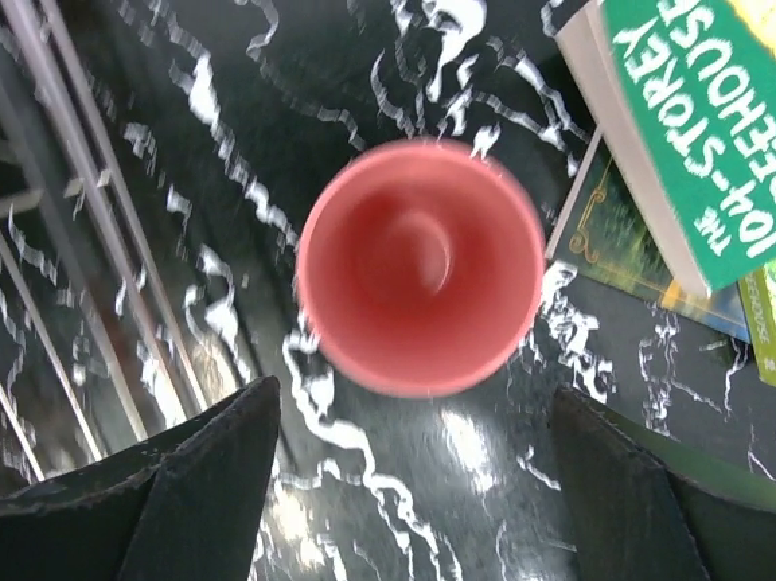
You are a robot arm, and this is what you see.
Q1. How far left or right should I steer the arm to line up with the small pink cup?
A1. 0.003 m right

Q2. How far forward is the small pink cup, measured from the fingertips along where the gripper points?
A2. 0.112 m

